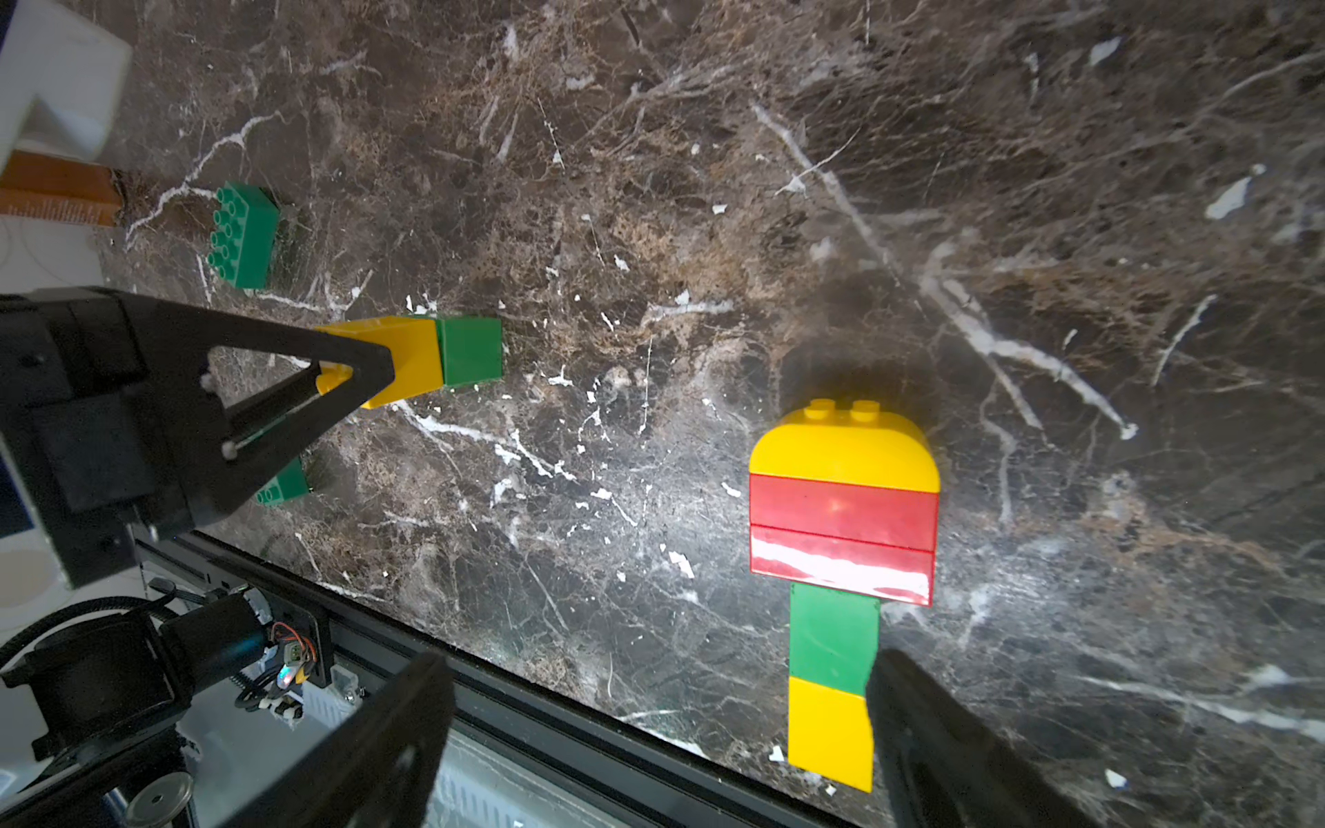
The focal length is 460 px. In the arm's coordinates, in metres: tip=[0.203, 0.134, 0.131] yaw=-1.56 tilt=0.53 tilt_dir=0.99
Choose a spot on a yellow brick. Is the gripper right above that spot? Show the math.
Yellow brick: pixel (830, 740)
Going straight down, the gripper lands at: (771, 513)
Error right in the picture ≈ 0.027 m
Error up in the picture ≈ -0.084 m
Picture right, in the arm's axes = (cos(yaw), sin(yaw)) = (cos(-1.56), sin(-1.56)) = (0.011, -1.000)
Picture up, in the arm's axes = (-sin(yaw), cos(yaw)) = (1.000, 0.011)
Move = error right · picture right + error up · picture up = 0.027 · (0.011, -1.000) + (-0.084) · (1.000, 0.011) = (-0.084, -0.028) m
Goal = tip + move = (0.203, 0.134) + (-0.084, -0.028) = (0.119, 0.106) m
Length of the move = √((-0.084)² + (-0.028)²) = 0.089 m
Lined up (within 0.02 m)? 0.089 ≥ 0.02, so no
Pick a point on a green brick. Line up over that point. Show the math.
Green brick: pixel (835, 619)
Going straight down, the gripper lands at: (771, 513)
Error right in the picture ≈ 0.026 m
Error up in the picture ≈ -0.035 m
Picture right, in the arm's axes = (cos(yaw), sin(yaw)) = (cos(-1.56), sin(-1.56)) = (0.011, -1.000)
Picture up, in the arm's axes = (-sin(yaw), cos(yaw)) = (1.000, 0.011)
Move = error right · picture right + error up · picture up = 0.026 · (0.011, -1.000) + (-0.035) · (1.000, 0.011) = (-0.035, -0.026) m
Goal = tip + move = (0.203, 0.134) + (-0.035, -0.026) = (0.168, 0.108) m
Length of the move = √((-0.035)² + (-0.026)²) = 0.044 m
Lined up to begin with (within 0.02 m)? 0.044 ≥ 0.02, so no
